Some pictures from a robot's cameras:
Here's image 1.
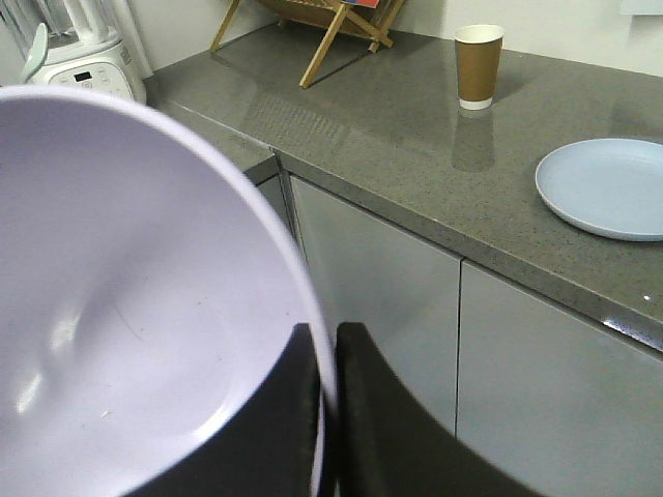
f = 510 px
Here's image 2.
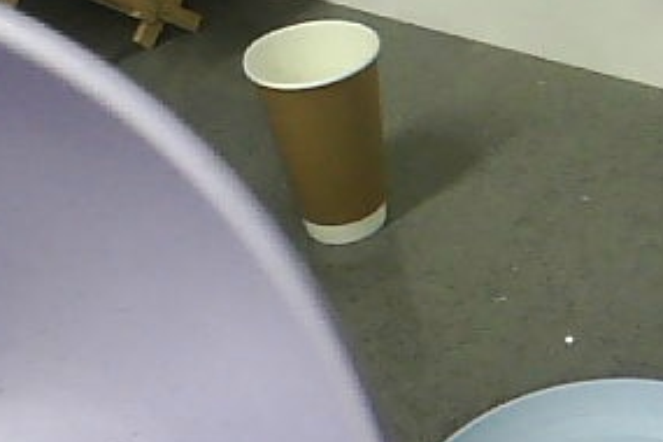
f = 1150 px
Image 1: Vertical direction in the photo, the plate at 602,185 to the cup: up.
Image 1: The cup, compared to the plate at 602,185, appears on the left side in the image.
